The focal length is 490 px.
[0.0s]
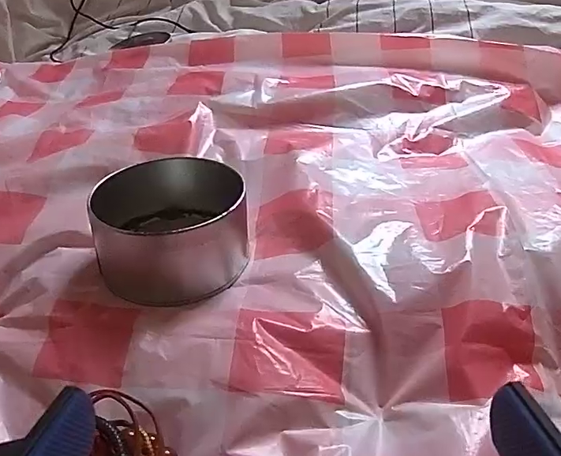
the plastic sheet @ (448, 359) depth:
22 centimeters
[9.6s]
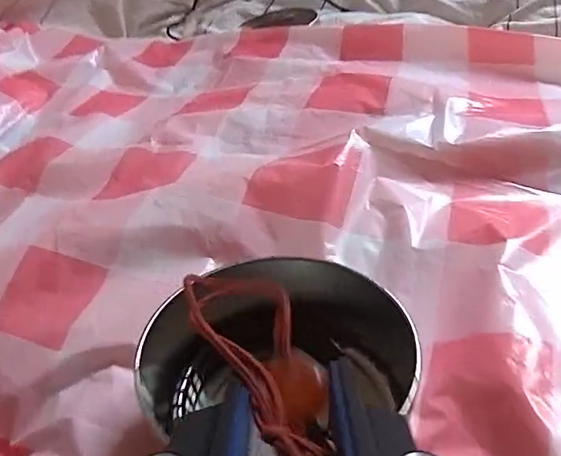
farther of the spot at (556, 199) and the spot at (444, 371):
The spot at (556, 199)
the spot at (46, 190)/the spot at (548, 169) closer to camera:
The spot at (548, 169)
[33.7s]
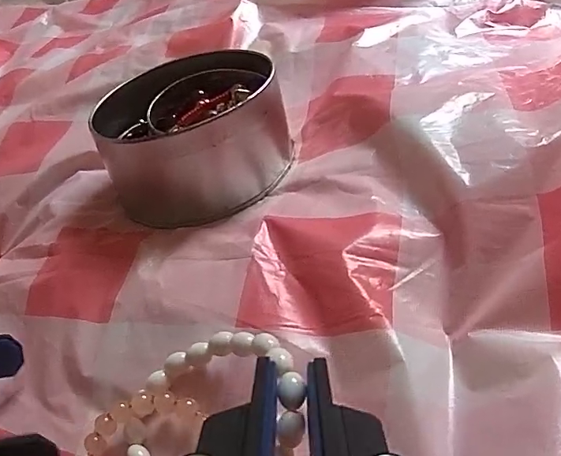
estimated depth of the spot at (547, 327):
13 centimeters
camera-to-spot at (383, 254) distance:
17 centimeters
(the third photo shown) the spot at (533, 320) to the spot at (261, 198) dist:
13 centimeters
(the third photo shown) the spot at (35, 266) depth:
22 centimeters
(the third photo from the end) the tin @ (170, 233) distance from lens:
25 centimeters
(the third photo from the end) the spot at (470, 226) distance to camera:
29 centimeters
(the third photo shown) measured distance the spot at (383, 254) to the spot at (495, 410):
7 centimeters
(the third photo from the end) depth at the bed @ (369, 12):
66 centimeters
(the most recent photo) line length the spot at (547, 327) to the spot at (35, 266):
23 centimeters
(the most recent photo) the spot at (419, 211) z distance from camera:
18 centimeters
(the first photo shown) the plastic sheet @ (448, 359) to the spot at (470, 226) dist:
10 centimeters
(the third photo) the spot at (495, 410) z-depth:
12 centimeters
